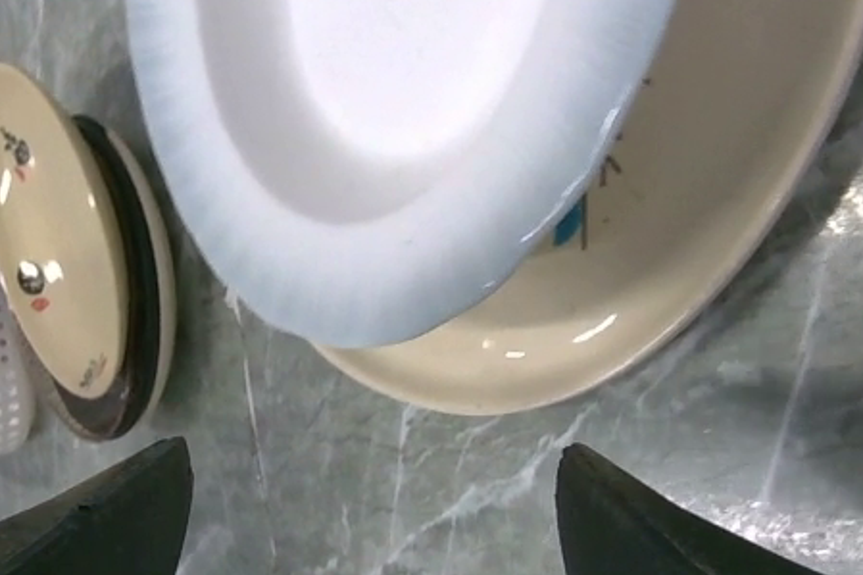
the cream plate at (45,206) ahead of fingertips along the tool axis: 0.21 m.
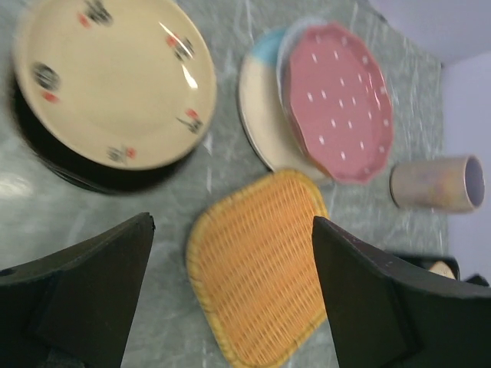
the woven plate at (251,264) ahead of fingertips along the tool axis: 0.06 m.
